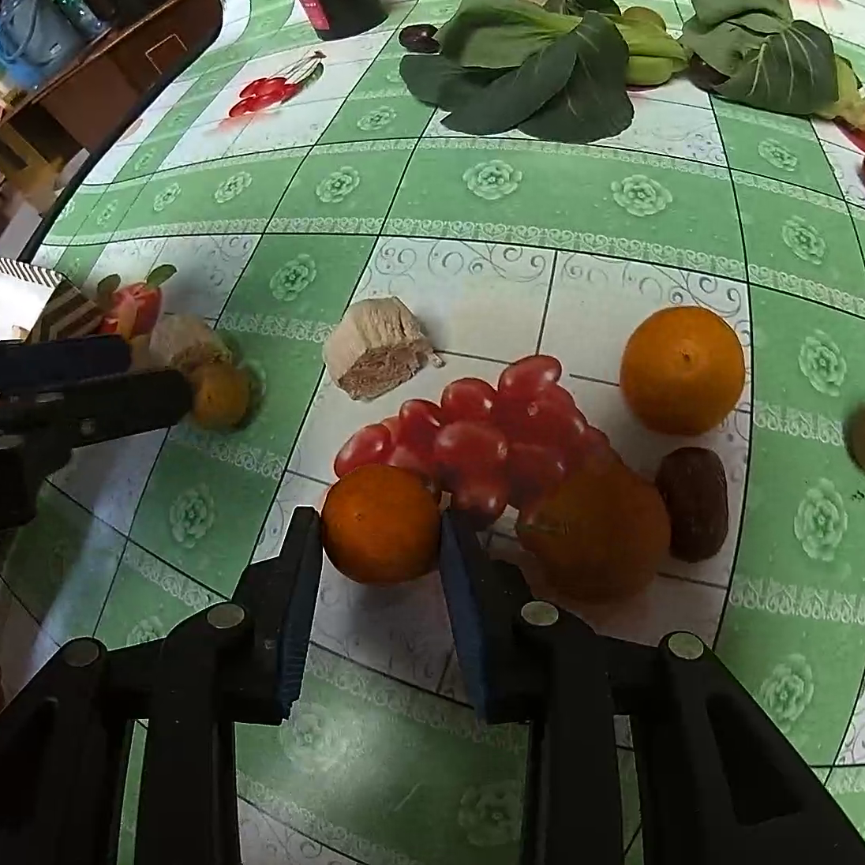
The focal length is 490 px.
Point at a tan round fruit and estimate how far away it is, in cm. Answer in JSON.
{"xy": [219, 385], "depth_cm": 15.5}
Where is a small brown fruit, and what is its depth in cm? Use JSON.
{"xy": [689, 478], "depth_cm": 9.4}
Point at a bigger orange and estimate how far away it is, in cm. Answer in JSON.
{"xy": [680, 361], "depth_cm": 9.5}
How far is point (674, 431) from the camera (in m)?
0.105
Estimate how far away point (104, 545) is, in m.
0.170
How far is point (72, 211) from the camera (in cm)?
31.1
